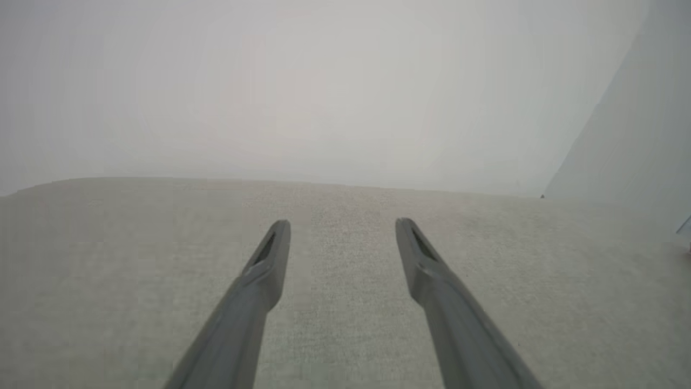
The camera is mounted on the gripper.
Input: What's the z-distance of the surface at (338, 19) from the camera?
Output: 40.9 cm.
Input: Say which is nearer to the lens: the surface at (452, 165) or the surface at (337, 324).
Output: The surface at (337, 324).
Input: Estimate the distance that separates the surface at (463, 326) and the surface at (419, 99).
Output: 50.2 cm.
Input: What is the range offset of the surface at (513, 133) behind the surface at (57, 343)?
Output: 43.4 cm.
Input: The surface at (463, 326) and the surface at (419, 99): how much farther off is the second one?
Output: 44.6 cm.
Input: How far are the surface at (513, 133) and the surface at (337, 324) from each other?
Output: 59.8 cm.
